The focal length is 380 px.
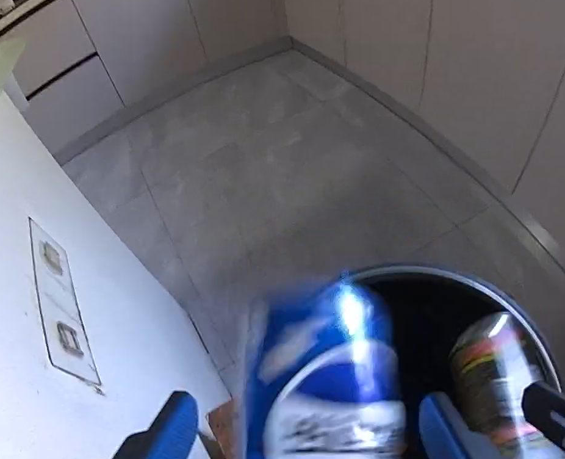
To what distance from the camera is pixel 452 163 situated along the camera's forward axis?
123.4 centimetres

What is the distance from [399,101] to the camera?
1.317 metres

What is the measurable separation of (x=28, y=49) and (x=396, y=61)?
1.436m

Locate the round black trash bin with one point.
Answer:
(438, 275)

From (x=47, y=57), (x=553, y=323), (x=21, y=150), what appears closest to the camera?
(x=21, y=150)

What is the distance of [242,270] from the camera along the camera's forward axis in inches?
43.78

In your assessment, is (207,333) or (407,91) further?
(407,91)

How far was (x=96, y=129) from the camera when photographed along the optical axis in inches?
64.46

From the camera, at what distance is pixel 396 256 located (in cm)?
105.4

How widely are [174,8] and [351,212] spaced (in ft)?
3.934

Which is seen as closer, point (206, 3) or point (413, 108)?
point (413, 108)

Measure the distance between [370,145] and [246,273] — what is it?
2.165 feet

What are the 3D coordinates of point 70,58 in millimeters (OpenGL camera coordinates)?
(-909, 784, -1311)

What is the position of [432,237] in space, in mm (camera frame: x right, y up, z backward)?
(456, -12, -1073)

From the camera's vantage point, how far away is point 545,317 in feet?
2.841

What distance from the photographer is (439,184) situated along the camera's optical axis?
1.185 meters

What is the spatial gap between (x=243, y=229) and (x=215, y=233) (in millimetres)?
93

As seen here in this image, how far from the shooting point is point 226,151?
56.52 inches
